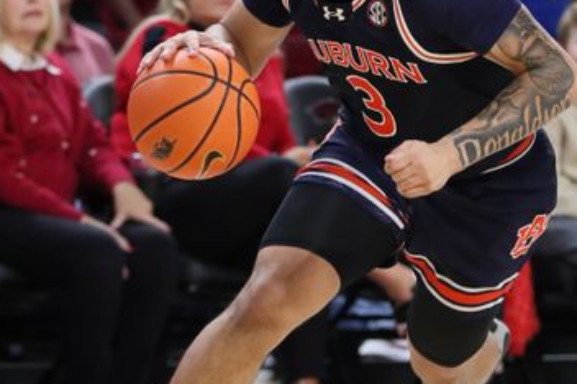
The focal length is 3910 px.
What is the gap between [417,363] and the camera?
1014 cm

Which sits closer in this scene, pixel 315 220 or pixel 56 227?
pixel 315 220

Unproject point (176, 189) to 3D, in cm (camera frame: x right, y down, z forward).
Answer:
(-41, -1, 1428)

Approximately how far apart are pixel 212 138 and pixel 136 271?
16.3 ft

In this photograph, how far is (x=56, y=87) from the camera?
14045 mm

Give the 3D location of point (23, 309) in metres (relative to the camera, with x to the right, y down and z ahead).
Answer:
(-0.94, 0.42, 13.98)

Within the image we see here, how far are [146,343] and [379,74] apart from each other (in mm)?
4788

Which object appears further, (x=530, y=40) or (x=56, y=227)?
(x=56, y=227)

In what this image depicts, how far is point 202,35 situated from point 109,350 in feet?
15.2

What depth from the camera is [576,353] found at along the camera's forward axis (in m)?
16.2

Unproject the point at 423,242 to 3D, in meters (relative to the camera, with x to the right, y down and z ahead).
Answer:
(0.33, 0.12, 9.46)

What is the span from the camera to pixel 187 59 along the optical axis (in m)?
8.80

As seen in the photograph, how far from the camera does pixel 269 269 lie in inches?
341

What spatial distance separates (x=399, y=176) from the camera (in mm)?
8045

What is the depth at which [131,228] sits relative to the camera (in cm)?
1386

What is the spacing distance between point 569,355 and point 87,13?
339cm

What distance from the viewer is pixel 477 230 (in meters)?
9.48

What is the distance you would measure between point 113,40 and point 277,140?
349 centimetres

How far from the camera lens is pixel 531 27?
8.74m

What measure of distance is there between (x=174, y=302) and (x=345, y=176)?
526 centimetres

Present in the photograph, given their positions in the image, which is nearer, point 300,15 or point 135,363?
point 300,15
